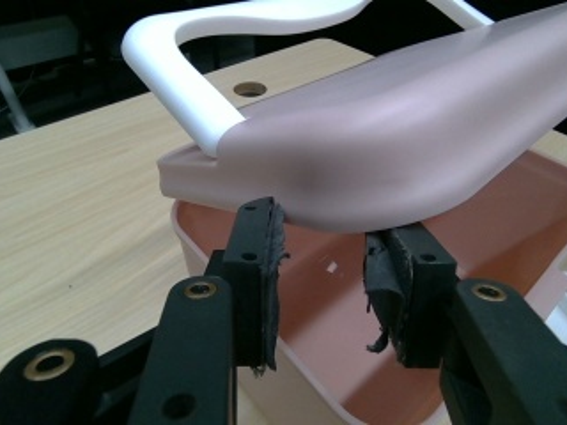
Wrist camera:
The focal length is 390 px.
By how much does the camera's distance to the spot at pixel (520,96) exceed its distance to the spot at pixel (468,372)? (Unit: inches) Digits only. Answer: 1.5
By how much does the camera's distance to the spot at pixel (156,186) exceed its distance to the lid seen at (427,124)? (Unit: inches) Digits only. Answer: 12.6
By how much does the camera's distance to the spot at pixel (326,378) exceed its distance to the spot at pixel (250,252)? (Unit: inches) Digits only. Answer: 7.3
